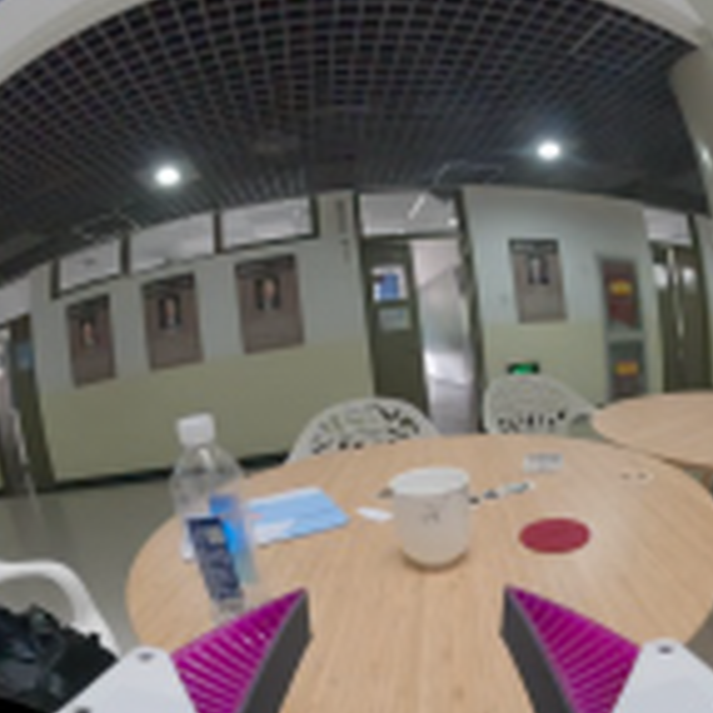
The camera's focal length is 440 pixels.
Is the white cup at pixel column 436, row 516 located more distant from the camera compared to the spot at pixel column 491, row 511?
Answer: no
Work out how far the round wooden table at pixel column 406, row 625 is from the white cup at pixel column 436, row 516. Reply in plain English.
Answer: roughly 0.12 m
So how far away from us is the small red disc at pixel column 555, row 531 in this picture? Reply in plain English.
Answer: 0.48 m.
which is deeper the round wooden table at pixel column 406, row 625 or the spot at pixel column 211, row 122
Reply in plain English.
Answer: It's the spot at pixel column 211, row 122.
